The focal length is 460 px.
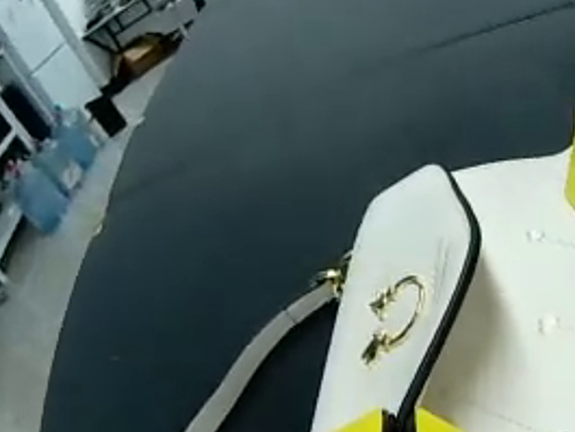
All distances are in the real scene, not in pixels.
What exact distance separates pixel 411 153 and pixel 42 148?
3618mm

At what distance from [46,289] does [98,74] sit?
10.662ft

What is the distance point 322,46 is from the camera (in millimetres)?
587

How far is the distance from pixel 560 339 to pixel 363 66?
1.342ft

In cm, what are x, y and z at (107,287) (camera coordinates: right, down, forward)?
(-17.9, 6.5, 42.2)

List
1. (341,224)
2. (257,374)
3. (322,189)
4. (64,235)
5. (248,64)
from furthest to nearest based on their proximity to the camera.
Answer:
(64,235) → (248,64) → (322,189) → (341,224) → (257,374)

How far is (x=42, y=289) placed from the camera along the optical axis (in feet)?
8.513

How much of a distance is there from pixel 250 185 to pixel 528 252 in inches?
10.90

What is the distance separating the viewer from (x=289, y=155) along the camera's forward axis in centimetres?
41.8

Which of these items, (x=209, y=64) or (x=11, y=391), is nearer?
(x=209, y=64)

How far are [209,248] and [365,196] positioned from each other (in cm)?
13.7

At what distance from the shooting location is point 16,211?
3.502m

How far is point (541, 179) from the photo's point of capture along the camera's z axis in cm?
19.6

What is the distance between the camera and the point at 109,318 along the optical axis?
38.5 cm

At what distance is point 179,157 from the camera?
54.1cm

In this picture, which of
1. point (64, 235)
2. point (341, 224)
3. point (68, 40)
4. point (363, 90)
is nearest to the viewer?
point (341, 224)

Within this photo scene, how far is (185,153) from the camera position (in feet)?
1.781

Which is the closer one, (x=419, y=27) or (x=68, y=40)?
(x=419, y=27)

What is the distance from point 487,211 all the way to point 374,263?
6.0 cm

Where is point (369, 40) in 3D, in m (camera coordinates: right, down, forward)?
(0.092, -0.218, 0.532)

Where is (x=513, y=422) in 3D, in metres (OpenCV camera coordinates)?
(0.071, 0.068, 0.126)

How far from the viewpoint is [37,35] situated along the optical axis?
4167mm

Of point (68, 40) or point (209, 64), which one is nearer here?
point (209, 64)
